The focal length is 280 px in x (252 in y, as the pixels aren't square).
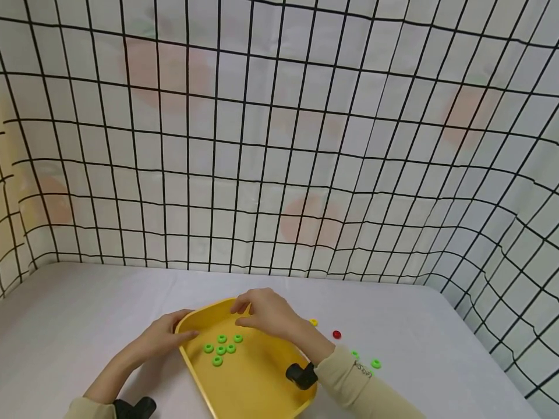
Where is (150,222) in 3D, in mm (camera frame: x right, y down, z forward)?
(-294, 33, 636)

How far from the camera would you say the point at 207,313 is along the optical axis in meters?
0.531

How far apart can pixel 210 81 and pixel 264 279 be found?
0.508 meters

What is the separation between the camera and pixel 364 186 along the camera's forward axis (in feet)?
2.025

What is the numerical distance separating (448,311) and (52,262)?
0.969 metres

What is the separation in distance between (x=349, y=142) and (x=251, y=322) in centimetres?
41.8

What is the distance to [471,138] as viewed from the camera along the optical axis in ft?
1.963

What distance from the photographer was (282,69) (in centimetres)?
50.4

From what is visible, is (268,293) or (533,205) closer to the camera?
(268,293)

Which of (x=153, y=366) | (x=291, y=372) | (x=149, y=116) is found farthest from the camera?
(x=149, y=116)

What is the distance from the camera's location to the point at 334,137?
1.870 feet

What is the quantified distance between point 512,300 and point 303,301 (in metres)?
0.428

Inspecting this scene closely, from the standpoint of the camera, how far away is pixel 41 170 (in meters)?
0.569

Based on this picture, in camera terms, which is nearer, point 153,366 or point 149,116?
point 153,366

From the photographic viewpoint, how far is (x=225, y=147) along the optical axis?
56.7 cm

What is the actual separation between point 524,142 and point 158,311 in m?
0.869

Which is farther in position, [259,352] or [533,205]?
[533,205]

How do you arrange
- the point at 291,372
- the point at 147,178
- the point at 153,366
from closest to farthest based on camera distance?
1. the point at 291,372
2. the point at 153,366
3. the point at 147,178

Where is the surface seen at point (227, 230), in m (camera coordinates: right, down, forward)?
(-0.122, 0.055, 0.660)

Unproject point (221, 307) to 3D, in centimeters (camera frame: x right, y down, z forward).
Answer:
(-11.4, 21.5, 55.5)

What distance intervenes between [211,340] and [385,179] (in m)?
0.509

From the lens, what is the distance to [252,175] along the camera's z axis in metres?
0.599

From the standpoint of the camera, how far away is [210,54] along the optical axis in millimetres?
487
